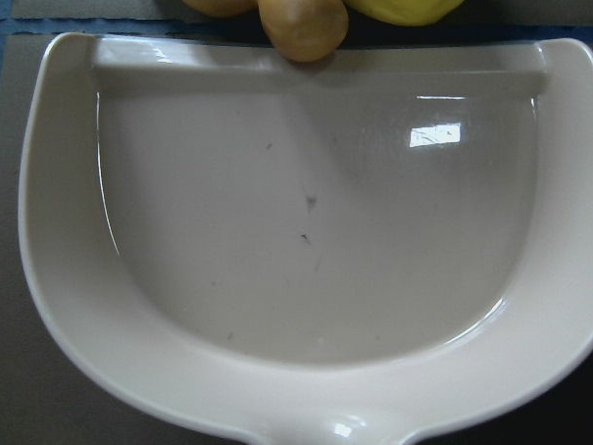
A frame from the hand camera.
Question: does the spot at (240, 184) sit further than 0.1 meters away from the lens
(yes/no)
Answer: yes

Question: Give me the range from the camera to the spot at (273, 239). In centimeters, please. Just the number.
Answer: 21.6

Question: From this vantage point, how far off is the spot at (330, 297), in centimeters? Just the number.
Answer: 21.1

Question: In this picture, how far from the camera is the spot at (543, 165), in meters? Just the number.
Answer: 0.219

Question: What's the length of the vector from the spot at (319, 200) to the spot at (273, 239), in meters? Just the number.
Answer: 0.029

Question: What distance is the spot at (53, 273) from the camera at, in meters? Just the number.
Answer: 0.190

